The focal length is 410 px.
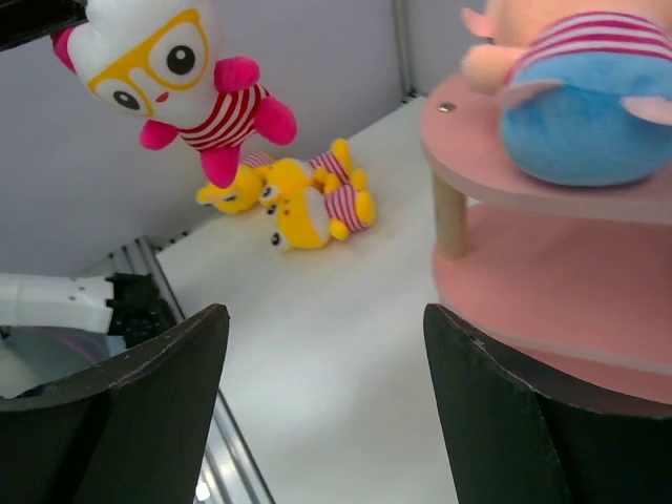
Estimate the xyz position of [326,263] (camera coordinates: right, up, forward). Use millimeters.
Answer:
(-17, -13, 709)

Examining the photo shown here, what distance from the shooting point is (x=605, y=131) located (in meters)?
0.185

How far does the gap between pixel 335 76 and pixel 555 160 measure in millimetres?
798

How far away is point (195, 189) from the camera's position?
2.899 feet

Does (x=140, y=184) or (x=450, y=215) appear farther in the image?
(x=140, y=184)

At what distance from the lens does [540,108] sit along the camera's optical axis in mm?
197

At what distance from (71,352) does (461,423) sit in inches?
31.02

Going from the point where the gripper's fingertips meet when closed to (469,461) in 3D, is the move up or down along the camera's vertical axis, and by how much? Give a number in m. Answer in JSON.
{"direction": "down", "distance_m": 0.031}

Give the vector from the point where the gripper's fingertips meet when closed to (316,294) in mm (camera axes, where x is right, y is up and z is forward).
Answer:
(-28, -43, 521)

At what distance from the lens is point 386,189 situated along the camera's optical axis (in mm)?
791

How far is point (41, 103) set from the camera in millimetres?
650

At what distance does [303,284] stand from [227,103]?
38.8 cm

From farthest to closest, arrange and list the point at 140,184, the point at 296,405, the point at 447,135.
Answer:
the point at 140,184
the point at 296,405
the point at 447,135

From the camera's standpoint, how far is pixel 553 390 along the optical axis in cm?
7.5

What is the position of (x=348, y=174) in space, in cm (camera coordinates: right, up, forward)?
(2.3, 15.3, 78.3)

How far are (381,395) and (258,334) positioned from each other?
0.719 ft

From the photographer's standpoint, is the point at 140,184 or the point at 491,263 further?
the point at 140,184

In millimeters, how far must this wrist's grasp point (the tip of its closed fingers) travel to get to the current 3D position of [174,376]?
63

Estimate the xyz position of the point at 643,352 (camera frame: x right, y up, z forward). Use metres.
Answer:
(0.241, -0.076, 0.319)

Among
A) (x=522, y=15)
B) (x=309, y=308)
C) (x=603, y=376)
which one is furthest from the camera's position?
(x=309, y=308)

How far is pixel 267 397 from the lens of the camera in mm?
576

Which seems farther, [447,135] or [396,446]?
[396,446]

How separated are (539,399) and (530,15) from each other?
24.2 centimetres

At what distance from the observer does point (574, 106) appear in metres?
0.188

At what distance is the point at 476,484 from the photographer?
9.7cm

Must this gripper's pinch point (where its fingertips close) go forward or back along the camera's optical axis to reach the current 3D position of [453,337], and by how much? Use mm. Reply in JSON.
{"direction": "back", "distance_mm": 33}

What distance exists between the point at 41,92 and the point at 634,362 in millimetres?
844
